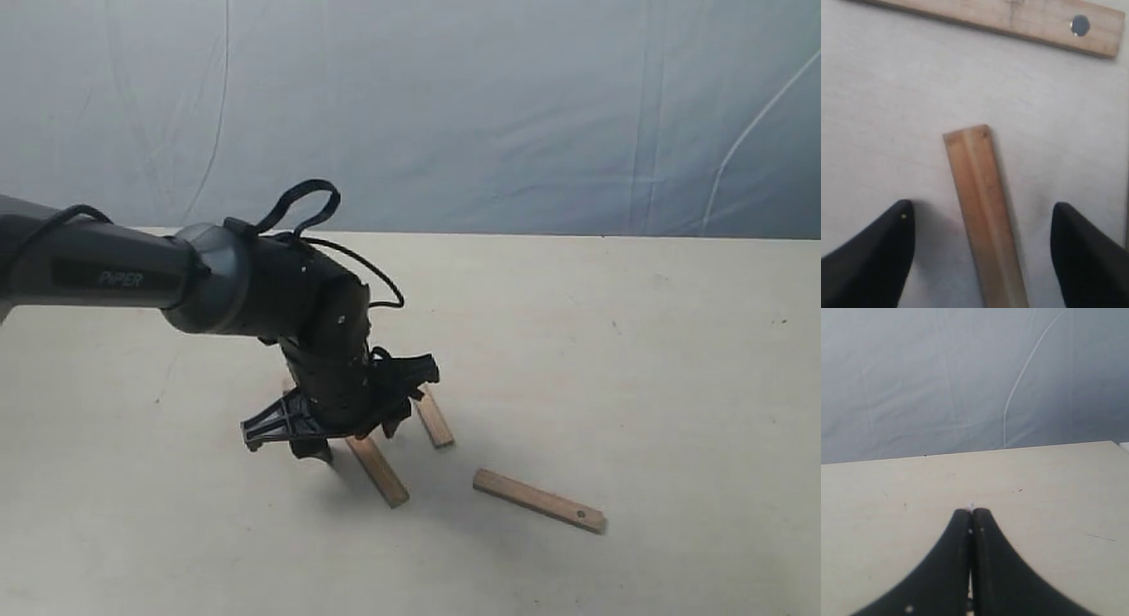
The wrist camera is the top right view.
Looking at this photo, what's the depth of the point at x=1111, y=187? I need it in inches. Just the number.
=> 5.6
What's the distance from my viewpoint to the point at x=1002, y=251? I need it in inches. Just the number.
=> 5.3
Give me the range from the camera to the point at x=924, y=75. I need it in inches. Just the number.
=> 4.8
